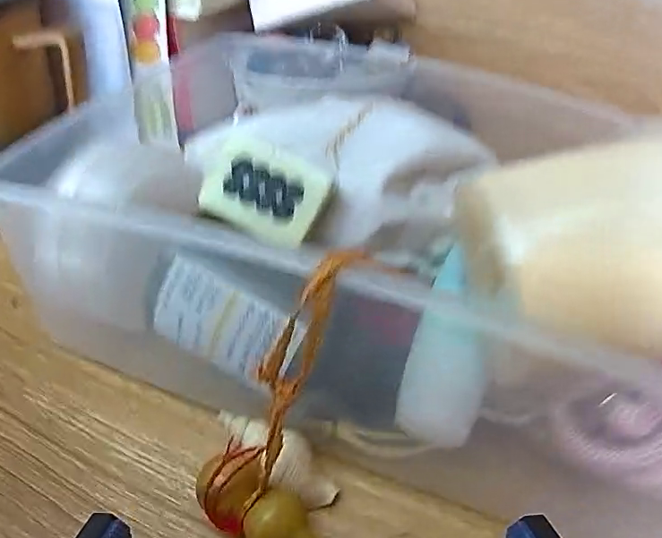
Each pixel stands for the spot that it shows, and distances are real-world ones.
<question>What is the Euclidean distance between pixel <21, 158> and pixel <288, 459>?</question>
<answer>I'd say 12.9 cm.</answer>
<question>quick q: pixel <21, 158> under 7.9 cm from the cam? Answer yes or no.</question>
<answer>No</answer>
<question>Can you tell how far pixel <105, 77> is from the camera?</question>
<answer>Roughly 28.5 cm.</answer>
